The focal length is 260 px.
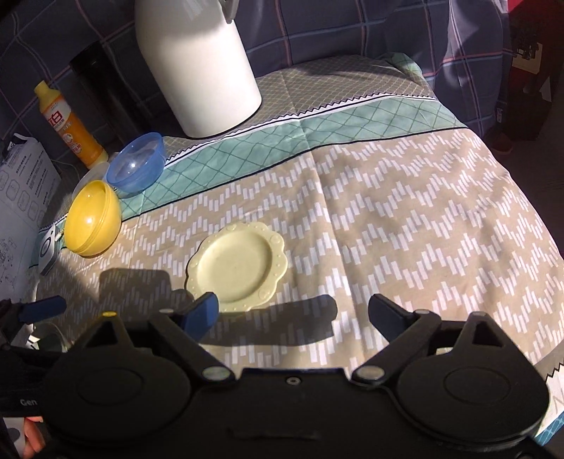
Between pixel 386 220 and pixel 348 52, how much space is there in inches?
16.29

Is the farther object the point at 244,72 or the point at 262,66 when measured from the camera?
the point at 262,66

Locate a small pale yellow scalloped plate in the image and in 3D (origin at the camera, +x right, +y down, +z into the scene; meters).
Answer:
(236,267), at (-0.050, 0.031, 0.232)

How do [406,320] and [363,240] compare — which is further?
[363,240]

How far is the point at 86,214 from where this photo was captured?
0.288 meters

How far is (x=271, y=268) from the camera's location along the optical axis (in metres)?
0.219

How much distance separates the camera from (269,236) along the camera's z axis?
239 mm

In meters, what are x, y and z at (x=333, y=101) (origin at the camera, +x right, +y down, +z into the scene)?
(0.059, -0.188, 0.342)

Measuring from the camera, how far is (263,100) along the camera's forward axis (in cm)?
39.9

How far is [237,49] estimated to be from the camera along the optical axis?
301 millimetres

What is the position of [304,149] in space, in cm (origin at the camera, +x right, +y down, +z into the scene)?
(1.3, -9.5, 29.1)

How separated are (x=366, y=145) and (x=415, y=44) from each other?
1.195ft

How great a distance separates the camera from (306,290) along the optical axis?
0.202 meters

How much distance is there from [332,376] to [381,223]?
186 millimetres

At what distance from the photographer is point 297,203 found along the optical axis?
0.256 meters

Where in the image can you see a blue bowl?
[136, 168]

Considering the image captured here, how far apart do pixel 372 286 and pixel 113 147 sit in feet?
1.899

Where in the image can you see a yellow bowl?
(93, 222)

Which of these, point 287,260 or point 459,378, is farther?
point 287,260

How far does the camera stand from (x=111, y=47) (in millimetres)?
301
